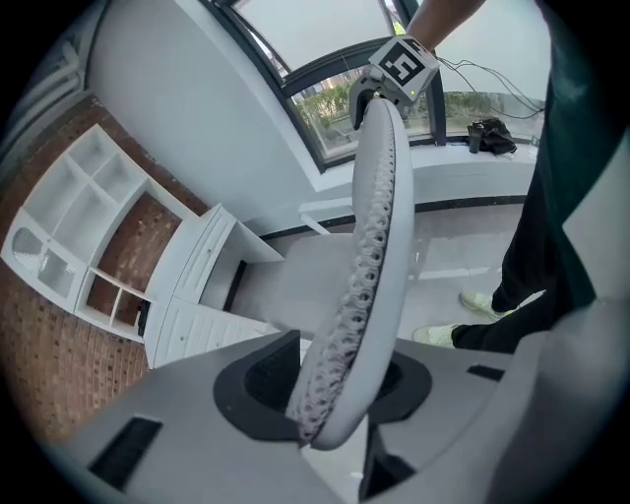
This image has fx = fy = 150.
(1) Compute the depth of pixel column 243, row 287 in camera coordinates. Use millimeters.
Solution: 1503 mm
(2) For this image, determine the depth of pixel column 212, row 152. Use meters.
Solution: 0.803 m
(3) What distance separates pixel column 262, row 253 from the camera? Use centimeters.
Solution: 138.2 cm
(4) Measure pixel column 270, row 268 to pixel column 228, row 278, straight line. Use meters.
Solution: 0.484 m
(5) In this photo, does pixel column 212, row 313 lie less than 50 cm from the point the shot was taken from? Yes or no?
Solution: no
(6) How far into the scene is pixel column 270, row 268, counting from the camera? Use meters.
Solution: 1.500 m
